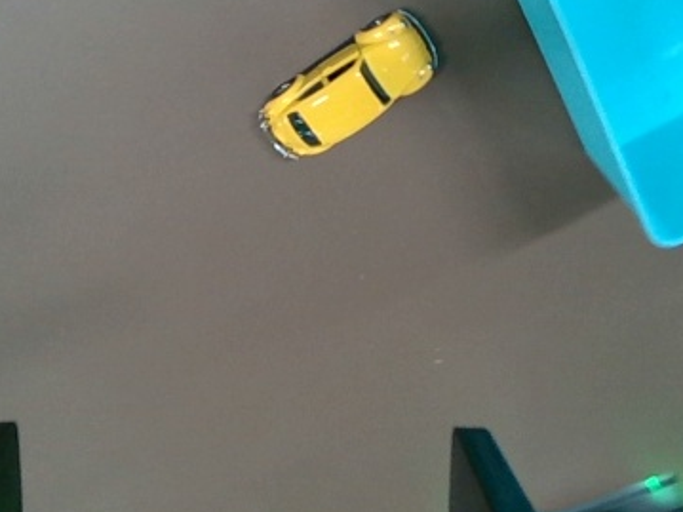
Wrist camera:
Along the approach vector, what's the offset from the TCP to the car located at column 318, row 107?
About 27.7 cm.

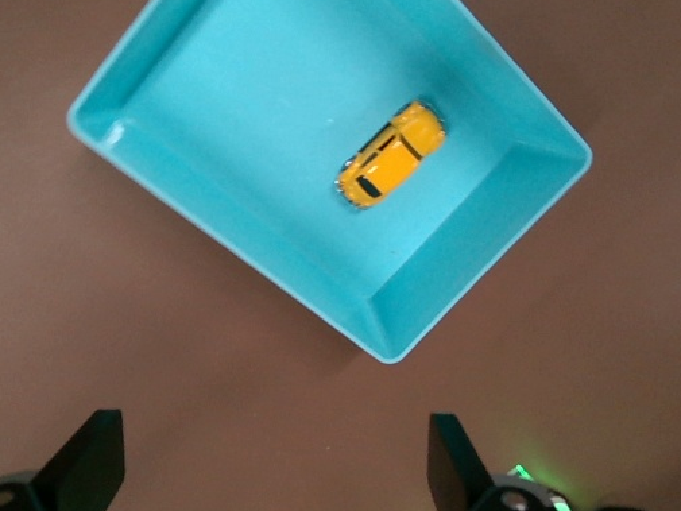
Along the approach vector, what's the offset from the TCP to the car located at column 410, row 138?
About 31.2 cm.

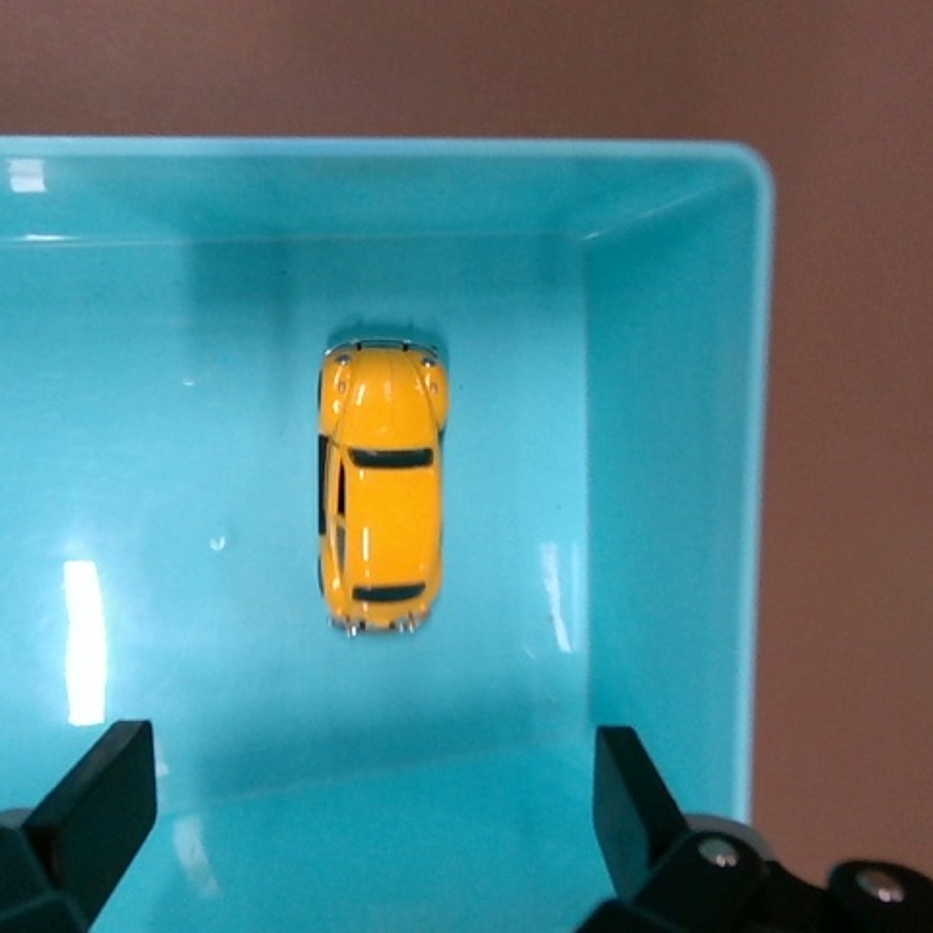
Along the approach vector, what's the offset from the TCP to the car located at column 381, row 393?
About 10.8 cm.

